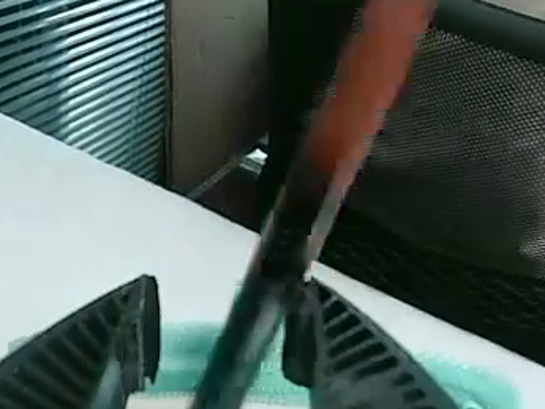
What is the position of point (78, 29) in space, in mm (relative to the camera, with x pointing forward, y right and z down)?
(1097, -307, -278)

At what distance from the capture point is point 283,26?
66.9cm

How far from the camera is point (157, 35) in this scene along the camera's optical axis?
4.139 feet

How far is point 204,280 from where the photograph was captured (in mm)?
513

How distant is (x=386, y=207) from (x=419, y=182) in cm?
5.7

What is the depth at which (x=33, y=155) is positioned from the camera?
606 millimetres

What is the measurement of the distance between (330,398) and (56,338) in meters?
0.04

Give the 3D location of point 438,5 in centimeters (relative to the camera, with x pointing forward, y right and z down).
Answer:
(54.3, 12.3, -14.8)

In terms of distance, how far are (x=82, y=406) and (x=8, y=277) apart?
1.347 feet

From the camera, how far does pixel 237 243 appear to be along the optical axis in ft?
1.83

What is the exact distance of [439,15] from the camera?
0.54 meters

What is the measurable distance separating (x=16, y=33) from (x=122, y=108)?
29.0 cm

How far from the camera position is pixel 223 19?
1300 mm

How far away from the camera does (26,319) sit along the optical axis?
1.464 ft

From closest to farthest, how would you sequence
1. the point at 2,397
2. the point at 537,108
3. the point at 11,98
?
1. the point at 2,397
2. the point at 537,108
3. the point at 11,98

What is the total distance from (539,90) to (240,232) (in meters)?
0.26

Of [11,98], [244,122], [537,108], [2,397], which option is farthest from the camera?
[244,122]

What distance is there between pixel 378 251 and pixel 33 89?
608 mm

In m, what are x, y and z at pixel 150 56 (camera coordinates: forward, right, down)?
(1.269, -0.220, -0.269)

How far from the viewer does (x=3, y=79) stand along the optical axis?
3.286ft

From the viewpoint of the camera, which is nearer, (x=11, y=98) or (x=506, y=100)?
(x=506, y=100)

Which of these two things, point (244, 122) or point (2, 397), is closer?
point (2, 397)
